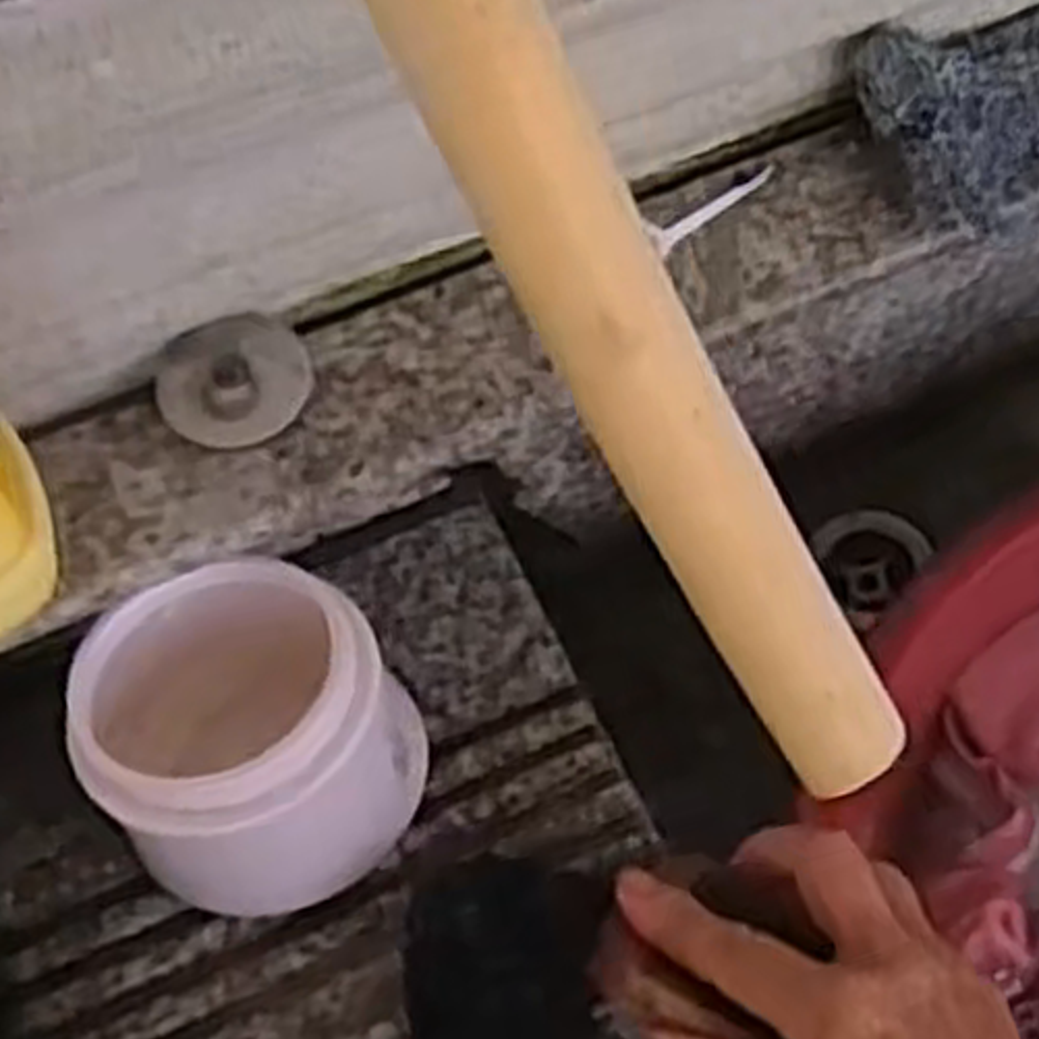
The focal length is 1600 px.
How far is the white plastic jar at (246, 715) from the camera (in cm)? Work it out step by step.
Edges: (65, 739), (429, 739)
True size: about 11.4 cm
Size in the image = 429 - 65 = 364 px
Distance = focal length * true size / size in the image = 1600 * 11.4 / 364 = 50.1 cm
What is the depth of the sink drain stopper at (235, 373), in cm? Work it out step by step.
Edges: (153, 381), (316, 381)
True size: about 5.0 cm
Size in the image = 316 - 153 = 163 px
Distance = focal length * true size / size in the image = 1600 * 5.0 / 163 = 49.1 cm
